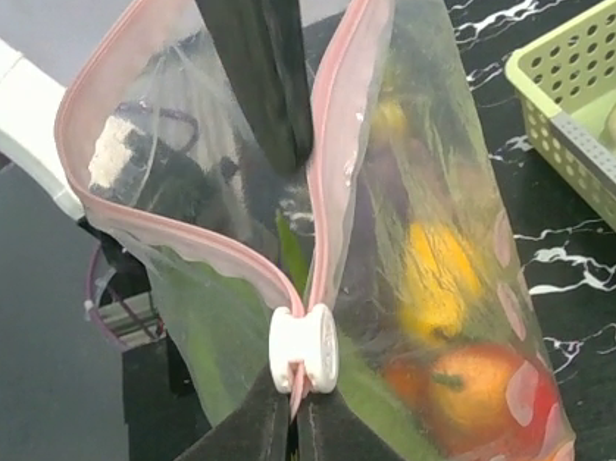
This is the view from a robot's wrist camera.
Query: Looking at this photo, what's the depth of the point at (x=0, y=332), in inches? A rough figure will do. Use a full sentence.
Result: The point at (x=0, y=332) appears at a camera distance of 23 in.
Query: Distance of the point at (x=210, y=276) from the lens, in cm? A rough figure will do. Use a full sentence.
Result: From where the picture was taken, the point at (x=210, y=276) is about 15 cm away.
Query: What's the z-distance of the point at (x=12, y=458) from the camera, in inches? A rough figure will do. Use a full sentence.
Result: From the lens, the point at (x=12, y=458) is about 20 in away.
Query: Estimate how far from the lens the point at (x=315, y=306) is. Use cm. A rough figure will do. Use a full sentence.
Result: The point at (x=315, y=306) sits 12 cm from the camera.
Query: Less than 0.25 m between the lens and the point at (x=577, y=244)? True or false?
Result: False.
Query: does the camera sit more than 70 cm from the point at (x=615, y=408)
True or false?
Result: False.
